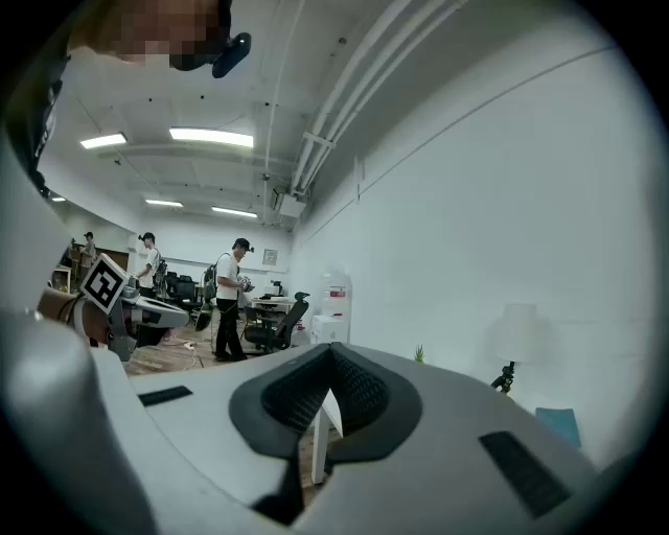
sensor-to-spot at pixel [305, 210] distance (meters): 4.36
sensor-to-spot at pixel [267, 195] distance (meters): 3.94
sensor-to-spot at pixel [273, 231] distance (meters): 5.74
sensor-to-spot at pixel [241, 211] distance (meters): 4.11
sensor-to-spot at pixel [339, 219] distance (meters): 2.09
